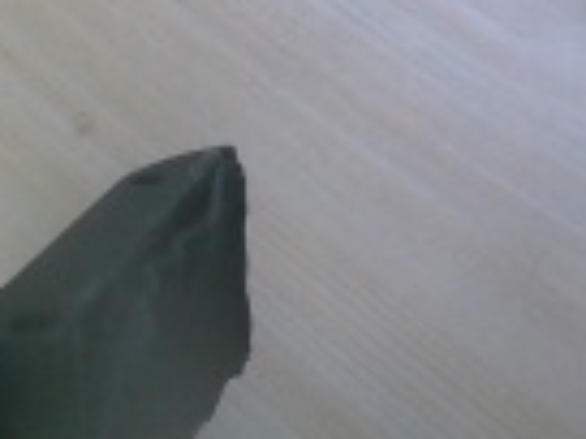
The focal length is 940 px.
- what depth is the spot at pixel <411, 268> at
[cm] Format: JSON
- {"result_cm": 21.6}
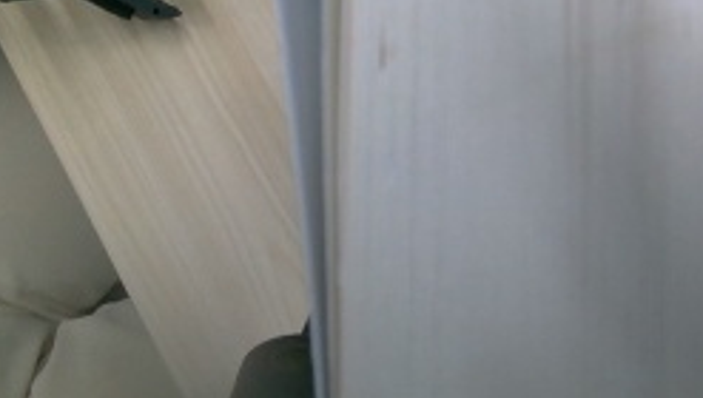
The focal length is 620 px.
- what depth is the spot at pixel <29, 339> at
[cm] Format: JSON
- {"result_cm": 41.4}
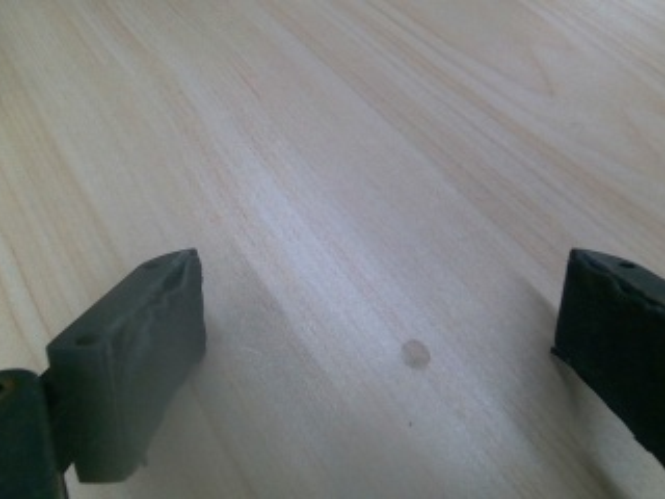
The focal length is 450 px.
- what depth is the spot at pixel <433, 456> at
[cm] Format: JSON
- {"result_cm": 9.0}
